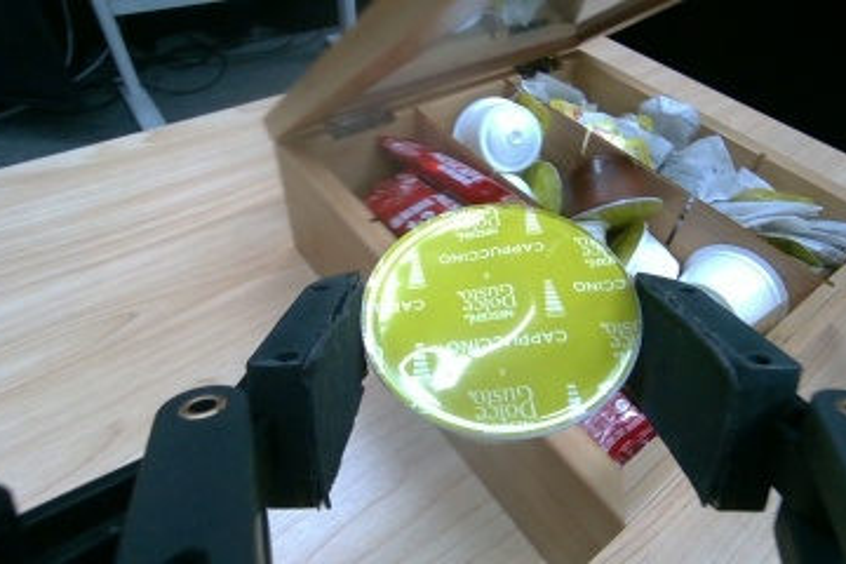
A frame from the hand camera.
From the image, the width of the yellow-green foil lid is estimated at 4.8 centimeters.
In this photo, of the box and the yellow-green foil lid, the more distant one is the box.
